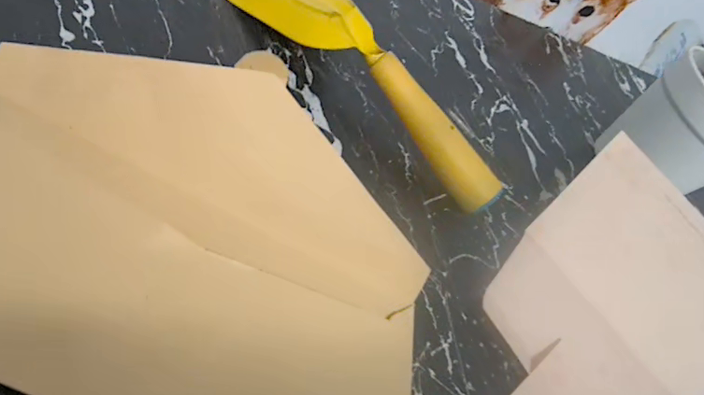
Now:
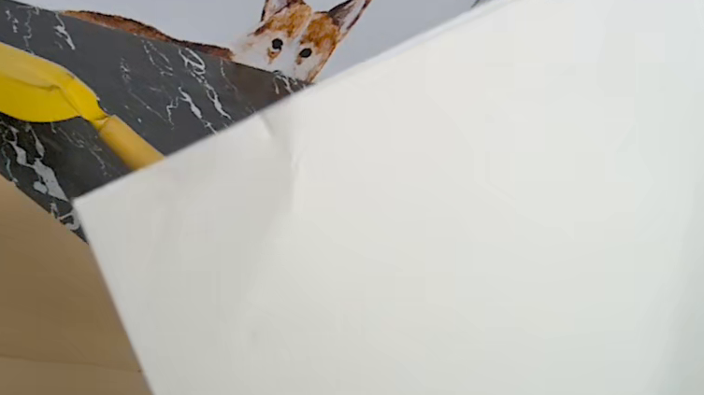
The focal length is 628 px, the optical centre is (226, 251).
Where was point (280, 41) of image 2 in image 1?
out of view
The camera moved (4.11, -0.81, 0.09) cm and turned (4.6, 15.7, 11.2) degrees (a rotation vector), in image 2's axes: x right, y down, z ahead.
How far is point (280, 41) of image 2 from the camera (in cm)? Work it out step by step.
In image 1: out of view, so can't triangulate
Depth by eye ≈ 67.4 cm
